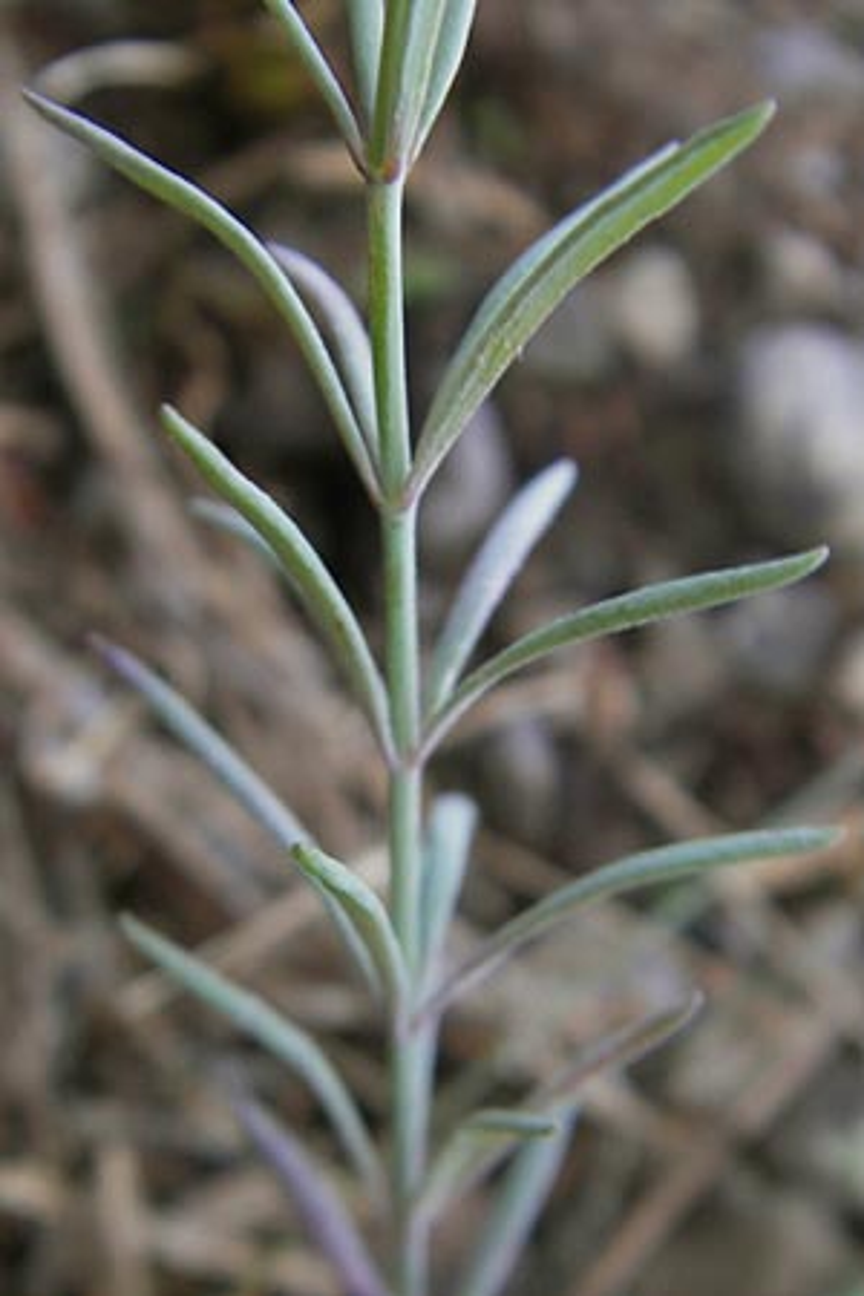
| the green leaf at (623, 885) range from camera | 14.6cm |
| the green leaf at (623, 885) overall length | 2.6cm |
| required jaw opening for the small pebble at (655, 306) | 1.0cm |
